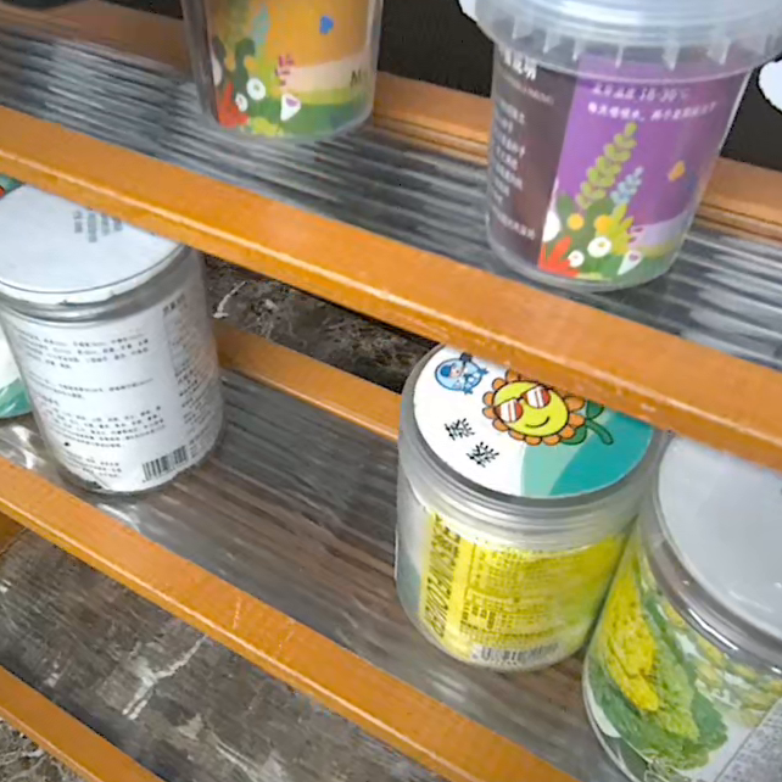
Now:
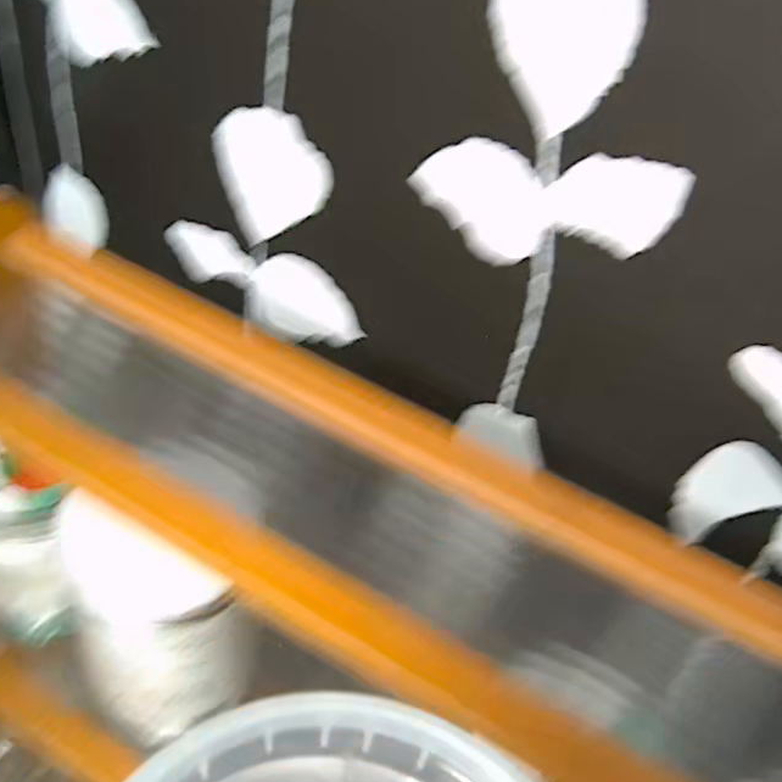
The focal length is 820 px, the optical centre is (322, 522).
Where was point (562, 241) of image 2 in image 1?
out of view
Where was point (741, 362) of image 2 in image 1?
[758, 89]
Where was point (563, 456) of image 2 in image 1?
hidden
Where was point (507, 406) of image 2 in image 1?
hidden
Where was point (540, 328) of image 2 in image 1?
hidden
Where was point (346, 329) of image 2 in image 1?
hidden
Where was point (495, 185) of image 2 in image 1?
out of view
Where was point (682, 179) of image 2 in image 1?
out of view
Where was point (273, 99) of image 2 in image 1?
out of view
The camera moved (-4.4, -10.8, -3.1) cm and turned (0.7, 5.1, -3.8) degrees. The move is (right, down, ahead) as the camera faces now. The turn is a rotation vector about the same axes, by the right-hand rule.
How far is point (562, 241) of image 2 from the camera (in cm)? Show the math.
In image 1: out of view, so can't triangulate
Estimated depth ≈ 52.0 cm
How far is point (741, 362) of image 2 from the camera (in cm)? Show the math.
In image 1: (758, 89)
Lens distortion: small, but non-square pixels can throw off triangulation
Estimated depth ≈ 49.4 cm
